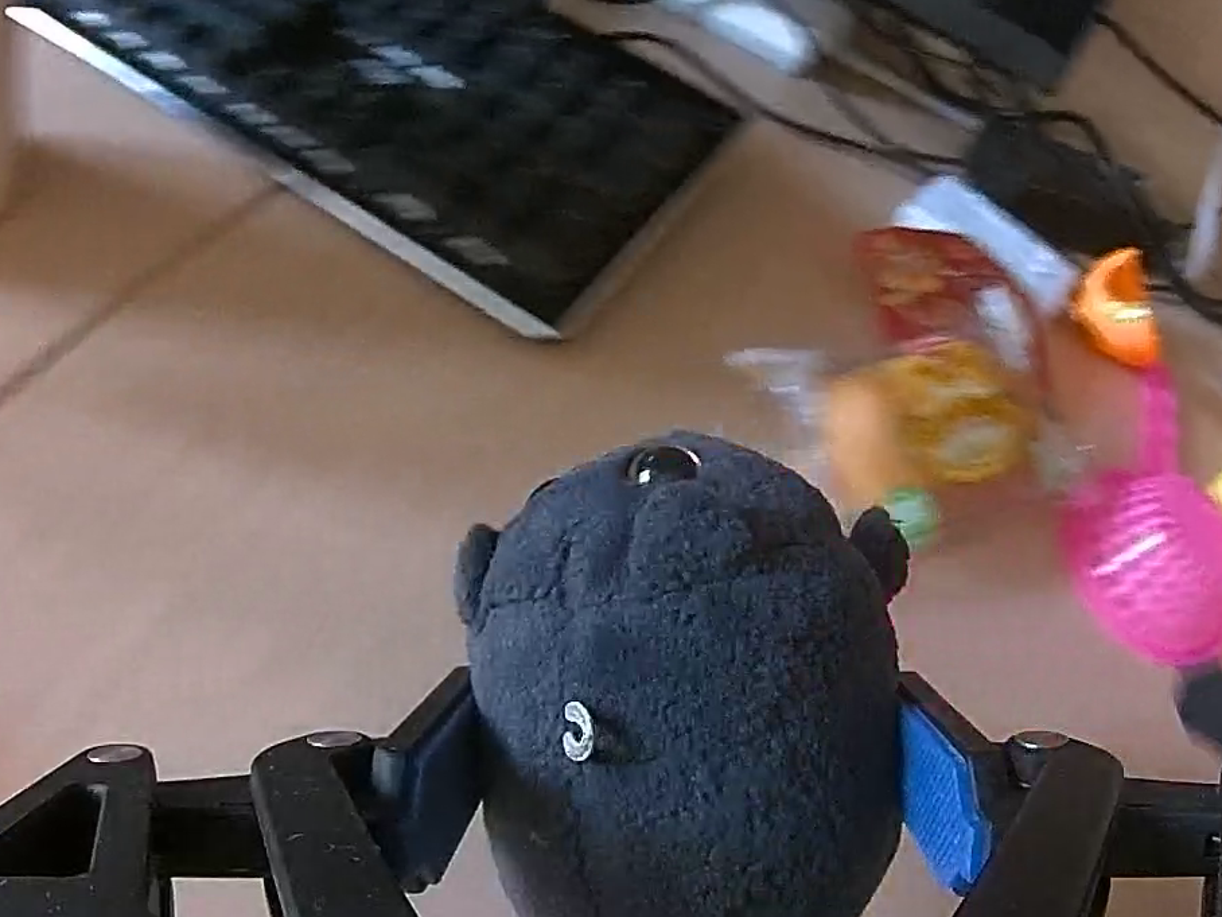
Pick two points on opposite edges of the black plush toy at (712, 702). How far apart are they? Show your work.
Actual span ≈ 5.3 cm
Edges: (467, 697), (900, 706)
Span in the image = √((900 − 467)² + (706 − 697)²) = 433 px
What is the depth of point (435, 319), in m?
0.306
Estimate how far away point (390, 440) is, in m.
0.276
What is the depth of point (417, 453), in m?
0.276
